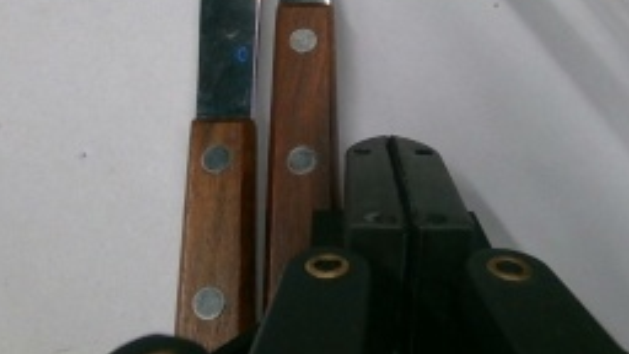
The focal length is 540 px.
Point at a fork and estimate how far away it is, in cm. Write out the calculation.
Position in the image: (303, 121)
Opposite edges: (275, 73), (334, 74)
Size in the image = sqrt((334 - 275)**2 + (74 - 73)**2) = 59 px
Real size ~ 1.2 cm
Distance = focal length * real size / size in the image = 540 * 1.2 / 59 = 11.0 cm
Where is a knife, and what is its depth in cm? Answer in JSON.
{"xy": [217, 269], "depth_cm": 8.6}
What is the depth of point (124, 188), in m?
0.11
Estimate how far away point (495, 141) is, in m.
0.11
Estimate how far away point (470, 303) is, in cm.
6.6
